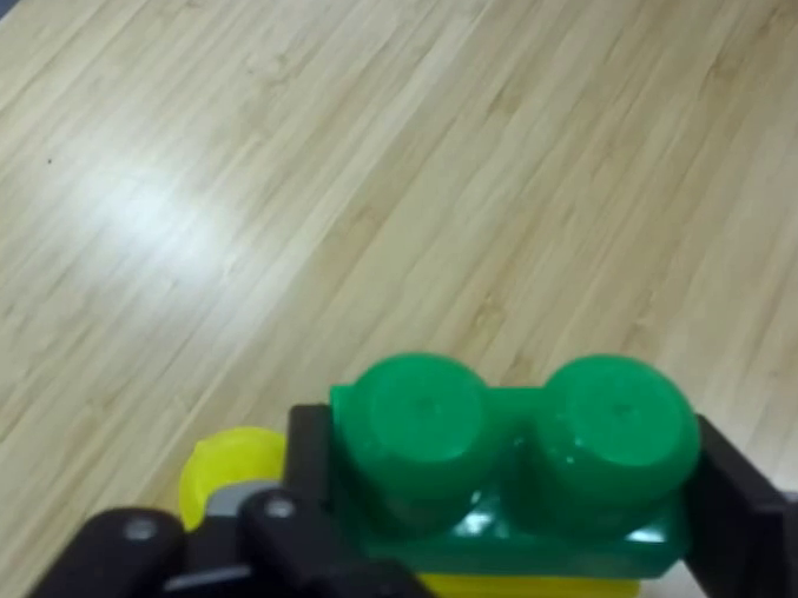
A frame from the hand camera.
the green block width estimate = 3.3 cm
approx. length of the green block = 5.7 cm
